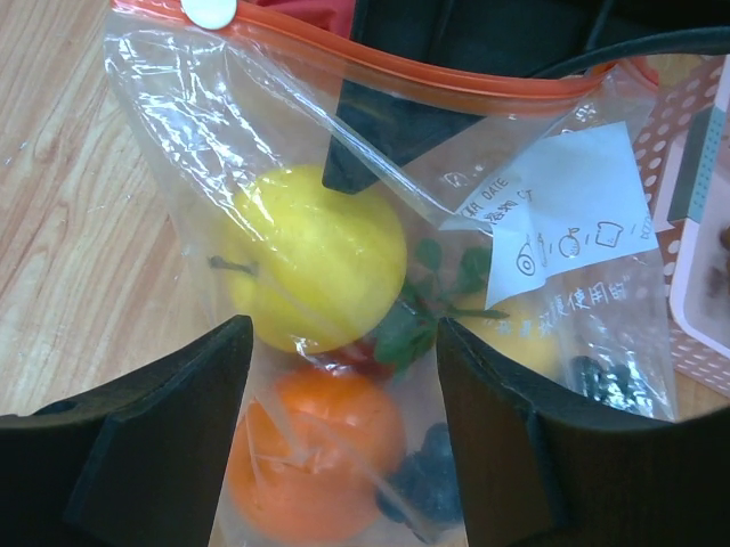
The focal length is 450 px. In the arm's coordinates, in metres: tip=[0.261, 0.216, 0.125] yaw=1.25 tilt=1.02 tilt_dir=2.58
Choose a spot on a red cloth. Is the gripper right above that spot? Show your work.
Red cloth: at (331, 16)
Going straight down, the gripper lands at: (278, 324)
Error right in the picture ≈ 0.020 m
Error up in the picture ≈ 0.177 m
Picture right, in the arm's axes = (cos(yaw), sin(yaw)) = (cos(1.25), sin(1.25)) = (0.315, 0.949)
Picture up, in the arm's axes = (-sin(yaw), cos(yaw)) = (-0.949, 0.315)
Move = error right × picture right + error up × picture up = 0.020 × (0.315, 0.949) + 0.177 × (-0.949, 0.315) = (-0.162, 0.075) m
New position = tip + move = (0.261, 0.216) + (-0.162, 0.075) = (0.099, 0.291) m
Distance to move = √((-0.162)² + 0.075²) = 0.179 m
Lined up (within 0.02 m)? 0.179 ≥ 0.02, so no
